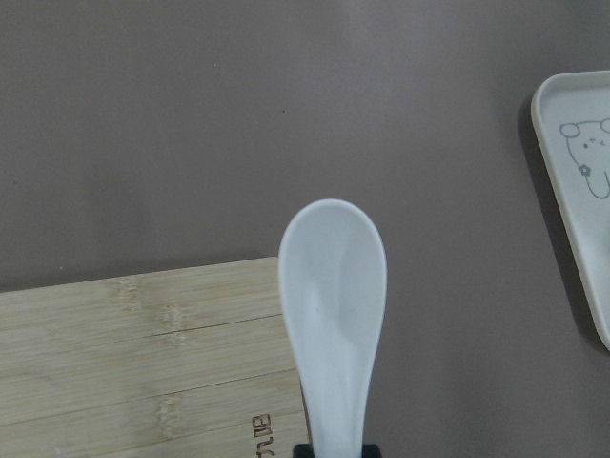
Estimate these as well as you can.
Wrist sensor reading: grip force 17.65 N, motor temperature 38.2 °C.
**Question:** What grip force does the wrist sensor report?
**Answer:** The grip force is 17.65 N.

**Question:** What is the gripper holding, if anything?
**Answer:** The gripper is holding a white spoon.

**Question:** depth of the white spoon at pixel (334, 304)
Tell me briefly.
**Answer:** Estimated at 162 mm.

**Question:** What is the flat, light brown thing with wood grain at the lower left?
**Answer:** A wooden board

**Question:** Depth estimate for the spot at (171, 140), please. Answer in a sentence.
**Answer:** The depth is 274 mm.

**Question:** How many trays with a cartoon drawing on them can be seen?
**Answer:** There is one tray with a cartoon drawing.

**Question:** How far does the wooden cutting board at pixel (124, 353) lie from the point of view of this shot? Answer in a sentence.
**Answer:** It's about 229 mm away.

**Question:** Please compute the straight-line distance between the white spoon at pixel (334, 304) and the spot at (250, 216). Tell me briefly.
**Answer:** Estimated: 126 mm.

